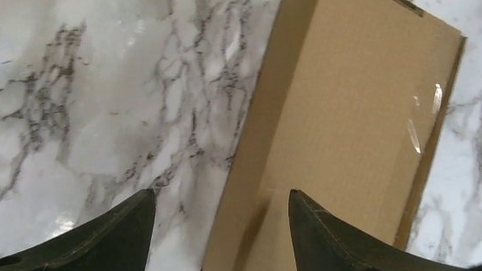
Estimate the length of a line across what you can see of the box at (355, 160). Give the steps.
True size ≈ 11.0 cm
Opposite edges: (244, 126), (426, 182)
Size in pixels = sqrt((426 - 244)^2 + (182 - 126)^2) = 190 px
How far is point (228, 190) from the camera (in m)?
0.203
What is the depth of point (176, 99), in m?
0.196
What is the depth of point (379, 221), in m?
0.187
